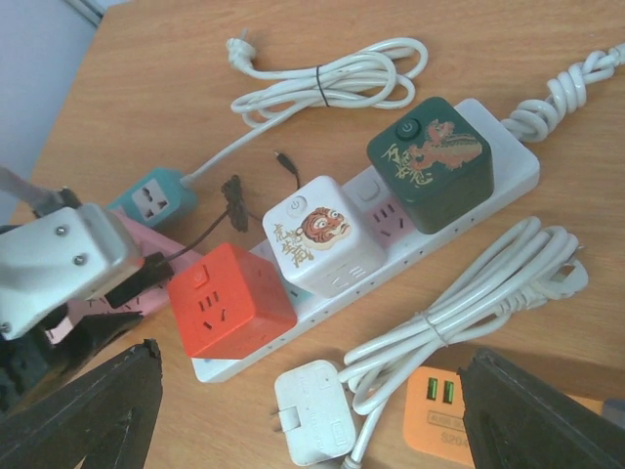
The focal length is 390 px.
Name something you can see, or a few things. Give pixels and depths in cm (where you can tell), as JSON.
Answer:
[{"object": "orange strip", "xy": [439, 416], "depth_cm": 22.5}, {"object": "coiled white cord", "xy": [332, 78]}, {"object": "long white strip", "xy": [513, 161], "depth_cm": 25.4}, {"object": "loose white plug", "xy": [315, 417], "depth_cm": 27.1}]

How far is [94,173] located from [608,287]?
0.565 m

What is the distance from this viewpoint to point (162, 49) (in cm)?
54.1

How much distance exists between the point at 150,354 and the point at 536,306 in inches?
9.31

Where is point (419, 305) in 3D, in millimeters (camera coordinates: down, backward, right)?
(54, -280, 80)

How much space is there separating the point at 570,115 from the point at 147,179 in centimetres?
37.7

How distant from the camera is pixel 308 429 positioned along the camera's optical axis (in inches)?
10.68

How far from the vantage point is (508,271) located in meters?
0.222

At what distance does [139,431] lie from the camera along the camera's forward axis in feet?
0.272

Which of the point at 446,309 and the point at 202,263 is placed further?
the point at 202,263

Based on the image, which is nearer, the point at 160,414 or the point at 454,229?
the point at 454,229

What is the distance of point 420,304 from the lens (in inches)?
11.03

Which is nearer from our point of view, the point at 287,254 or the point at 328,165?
the point at 287,254

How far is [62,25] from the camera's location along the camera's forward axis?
2.148 ft

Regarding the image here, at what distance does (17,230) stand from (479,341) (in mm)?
280

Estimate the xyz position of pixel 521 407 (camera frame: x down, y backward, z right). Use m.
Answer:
(0.032, -0.068, 0.038)

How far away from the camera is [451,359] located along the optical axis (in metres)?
0.258

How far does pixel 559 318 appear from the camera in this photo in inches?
9.47
